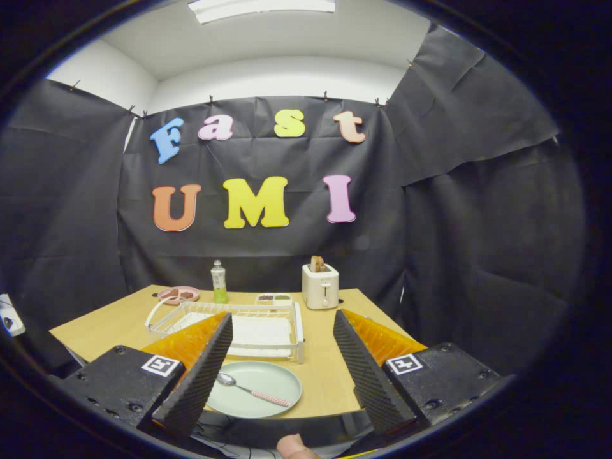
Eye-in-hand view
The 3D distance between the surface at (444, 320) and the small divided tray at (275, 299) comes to 787 mm.
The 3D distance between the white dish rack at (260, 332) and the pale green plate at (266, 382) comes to 238 mm.
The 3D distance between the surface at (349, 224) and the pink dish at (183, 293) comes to 958 mm.
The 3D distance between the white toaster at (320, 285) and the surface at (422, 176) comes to 816 mm.
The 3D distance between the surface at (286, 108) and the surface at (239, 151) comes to 478 mm.
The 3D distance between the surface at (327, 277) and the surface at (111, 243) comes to 1251 mm.
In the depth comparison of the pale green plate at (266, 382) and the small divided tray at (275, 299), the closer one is the pale green plate.
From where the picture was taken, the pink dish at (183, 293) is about 808 mm away.
